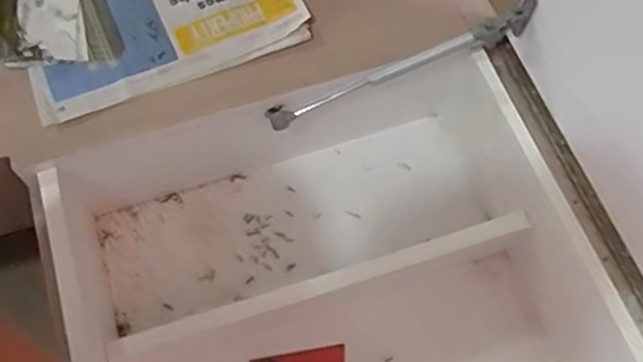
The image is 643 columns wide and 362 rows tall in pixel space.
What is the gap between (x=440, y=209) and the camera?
2.773 feet

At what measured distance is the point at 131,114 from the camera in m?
0.70

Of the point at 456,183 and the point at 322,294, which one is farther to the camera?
the point at 456,183

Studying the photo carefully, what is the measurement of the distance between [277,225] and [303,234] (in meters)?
0.04

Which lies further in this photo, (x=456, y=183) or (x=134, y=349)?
(x=456, y=183)

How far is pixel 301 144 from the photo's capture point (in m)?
0.86

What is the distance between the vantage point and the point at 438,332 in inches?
31.78

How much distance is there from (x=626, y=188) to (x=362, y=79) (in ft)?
1.03

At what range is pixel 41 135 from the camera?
680 mm

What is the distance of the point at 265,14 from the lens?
0.75 m

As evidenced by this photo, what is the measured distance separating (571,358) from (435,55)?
1.251 ft

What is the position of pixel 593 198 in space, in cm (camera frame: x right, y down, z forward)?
(28.0, 1.7, 71.5)

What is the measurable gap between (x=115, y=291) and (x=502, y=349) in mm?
469

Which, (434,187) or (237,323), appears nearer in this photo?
(237,323)

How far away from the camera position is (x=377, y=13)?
74.1 cm

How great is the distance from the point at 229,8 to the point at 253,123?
136 mm

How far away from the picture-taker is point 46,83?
70.5cm

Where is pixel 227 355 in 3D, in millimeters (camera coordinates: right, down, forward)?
(-110, 201, 769)

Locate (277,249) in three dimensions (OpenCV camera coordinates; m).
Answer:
(-0.057, 0.086, 0.839)

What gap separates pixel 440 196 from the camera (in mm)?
853

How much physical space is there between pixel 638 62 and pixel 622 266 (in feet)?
0.71
